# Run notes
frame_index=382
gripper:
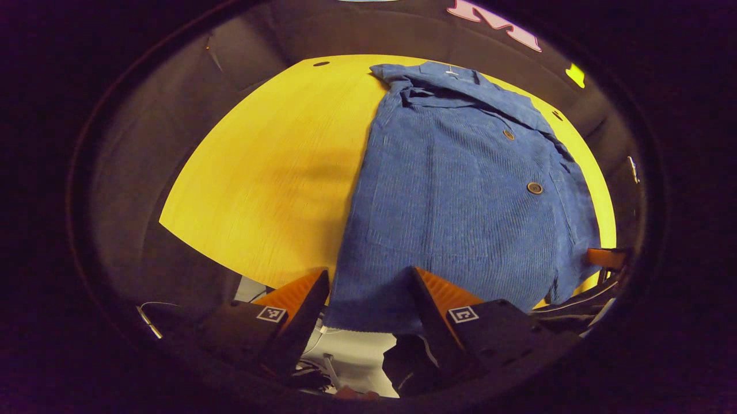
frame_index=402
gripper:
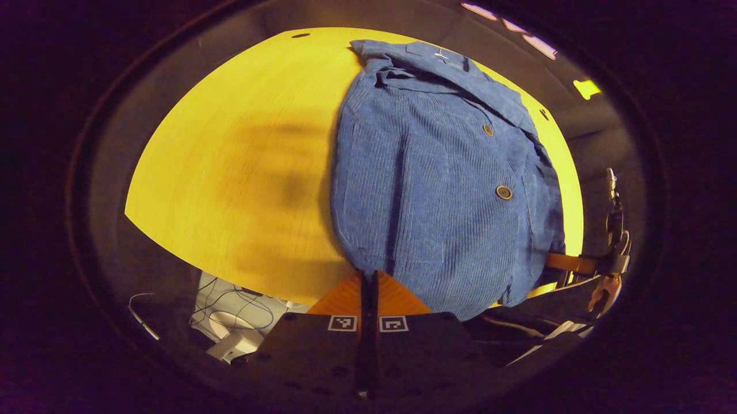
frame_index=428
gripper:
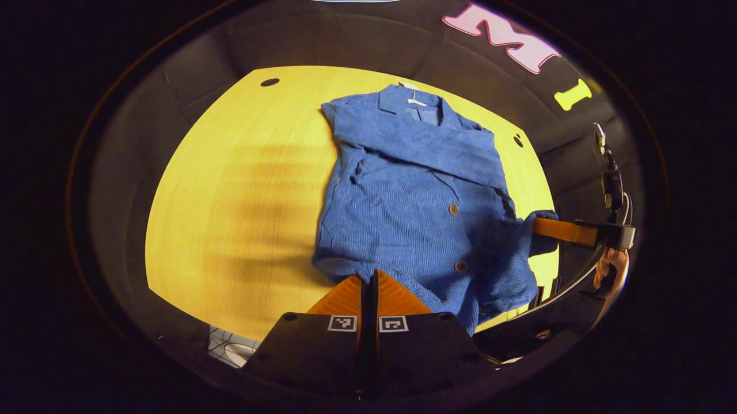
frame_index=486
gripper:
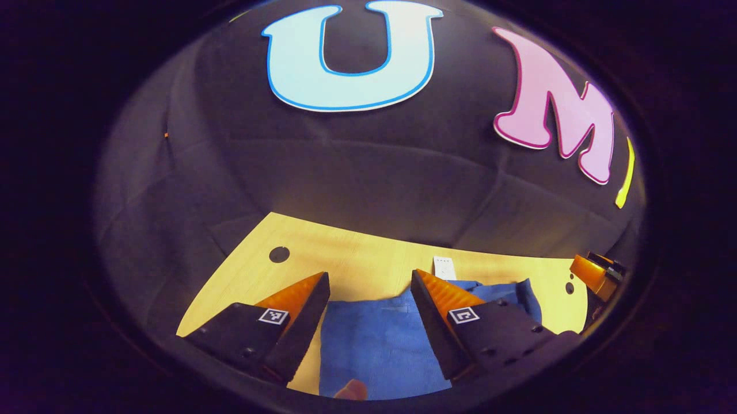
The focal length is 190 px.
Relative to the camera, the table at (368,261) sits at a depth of 42.8 cm.
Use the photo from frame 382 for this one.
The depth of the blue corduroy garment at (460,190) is 16.9 cm.
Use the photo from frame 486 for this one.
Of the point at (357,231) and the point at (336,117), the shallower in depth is the point at (336,117).
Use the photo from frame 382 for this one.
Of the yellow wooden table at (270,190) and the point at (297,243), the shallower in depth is the point at (297,243).
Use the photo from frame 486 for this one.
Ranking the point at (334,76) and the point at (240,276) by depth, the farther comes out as the point at (240,276).
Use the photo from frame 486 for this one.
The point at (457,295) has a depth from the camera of 9.9 cm.
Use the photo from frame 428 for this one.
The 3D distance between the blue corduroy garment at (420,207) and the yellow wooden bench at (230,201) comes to 30.5 cm.
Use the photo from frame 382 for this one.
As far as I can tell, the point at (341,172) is 19.7 cm from the camera.
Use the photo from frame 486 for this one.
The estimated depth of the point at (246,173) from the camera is 46.5 cm.
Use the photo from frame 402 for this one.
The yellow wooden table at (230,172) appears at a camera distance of 15.6 cm.
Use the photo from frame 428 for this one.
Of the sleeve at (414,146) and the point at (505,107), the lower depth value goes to the sleeve at (414,146).
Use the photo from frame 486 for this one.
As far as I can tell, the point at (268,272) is 38.7 cm from the camera.
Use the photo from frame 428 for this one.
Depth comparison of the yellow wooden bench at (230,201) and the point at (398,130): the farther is the point at (398,130).
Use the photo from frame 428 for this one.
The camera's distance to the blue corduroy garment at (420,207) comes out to 27.8 cm.
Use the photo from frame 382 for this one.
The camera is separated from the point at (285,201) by 18.5 cm.
